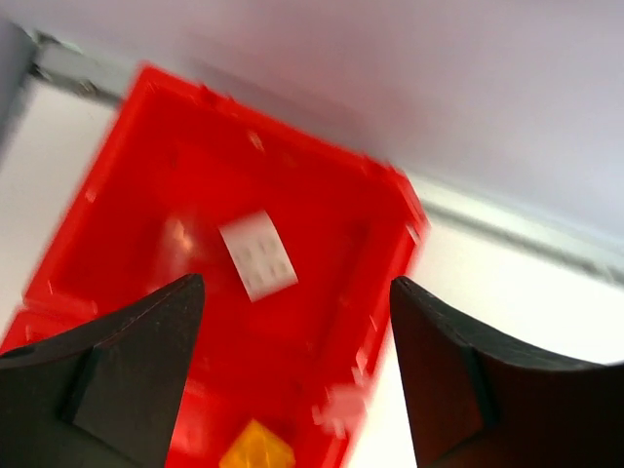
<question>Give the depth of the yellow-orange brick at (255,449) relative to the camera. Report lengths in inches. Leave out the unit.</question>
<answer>8.7</answer>
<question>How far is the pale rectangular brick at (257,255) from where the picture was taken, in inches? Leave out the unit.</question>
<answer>9.2</answer>
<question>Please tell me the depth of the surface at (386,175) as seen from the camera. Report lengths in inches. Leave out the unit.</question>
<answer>8.2</answer>
